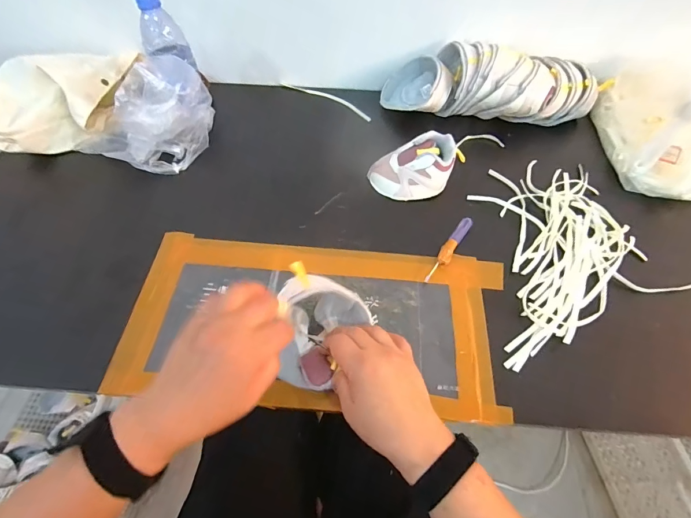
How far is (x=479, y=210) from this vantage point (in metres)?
0.53

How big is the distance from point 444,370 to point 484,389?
0.05m

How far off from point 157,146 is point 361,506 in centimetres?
61.2

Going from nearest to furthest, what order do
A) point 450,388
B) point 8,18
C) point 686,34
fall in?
point 450,388
point 686,34
point 8,18

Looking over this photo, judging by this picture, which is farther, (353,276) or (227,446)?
(227,446)

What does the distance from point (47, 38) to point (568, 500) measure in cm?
174.6

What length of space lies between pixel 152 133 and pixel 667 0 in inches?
36.30

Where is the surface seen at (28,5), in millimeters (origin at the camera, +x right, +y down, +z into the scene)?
(-698, -558, 767)

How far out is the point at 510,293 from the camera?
461 mm

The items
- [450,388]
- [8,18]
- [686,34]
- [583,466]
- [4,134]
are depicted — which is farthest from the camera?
[583,466]

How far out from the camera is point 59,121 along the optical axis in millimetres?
563

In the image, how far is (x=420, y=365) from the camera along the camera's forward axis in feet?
1.35

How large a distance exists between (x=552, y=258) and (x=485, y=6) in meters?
0.65

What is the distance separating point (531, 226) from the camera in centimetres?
50.8

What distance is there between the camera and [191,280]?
46.3cm

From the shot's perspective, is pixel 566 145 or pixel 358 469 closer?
pixel 358 469

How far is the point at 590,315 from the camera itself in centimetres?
43.5

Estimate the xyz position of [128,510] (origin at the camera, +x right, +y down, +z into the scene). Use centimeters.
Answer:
(-57.0, 66.0, 94.6)

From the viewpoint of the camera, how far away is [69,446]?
0.25m

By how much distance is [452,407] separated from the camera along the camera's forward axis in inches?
15.37

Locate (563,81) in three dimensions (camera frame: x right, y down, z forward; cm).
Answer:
(36.3, -29.5, 58.4)

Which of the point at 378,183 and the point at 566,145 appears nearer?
the point at 378,183

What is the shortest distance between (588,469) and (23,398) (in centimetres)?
159.4
